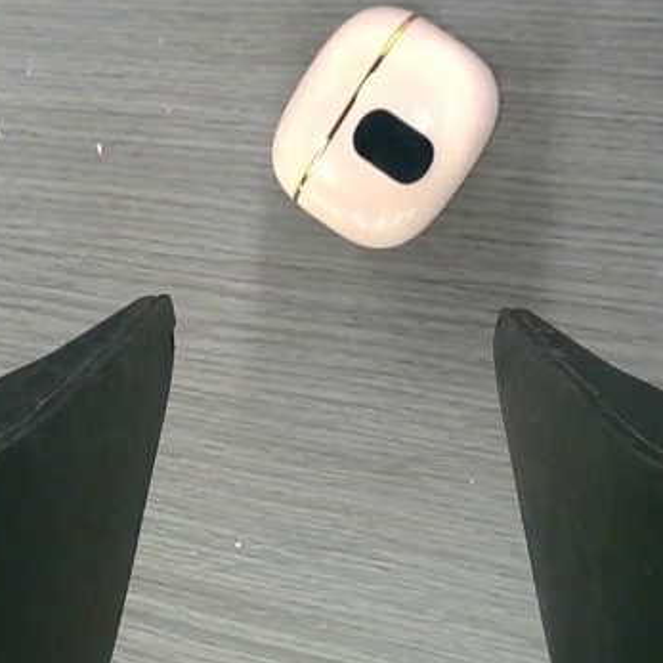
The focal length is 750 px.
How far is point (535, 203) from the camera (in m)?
0.185
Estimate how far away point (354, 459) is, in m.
0.209
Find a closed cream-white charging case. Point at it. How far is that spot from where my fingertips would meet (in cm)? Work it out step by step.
Where the fingertips would meet: pixel (330, 328), depth ≈ 14.9 cm
Closed cream-white charging case: pixel (386, 155), depth ≈ 16.7 cm
Ahead = object depth − fingertip depth = 16.7 − 14.9 = 1.8 cm
Right of the fingertips ≈ 1.2 cm
Down from the fingertips ≈ -3.6 cm
Straight-line distance = √(ahead² + right² + down²) = √(1.8² + 1.2² + (-3.6)²) = 4.2 cm
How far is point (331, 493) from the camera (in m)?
0.213
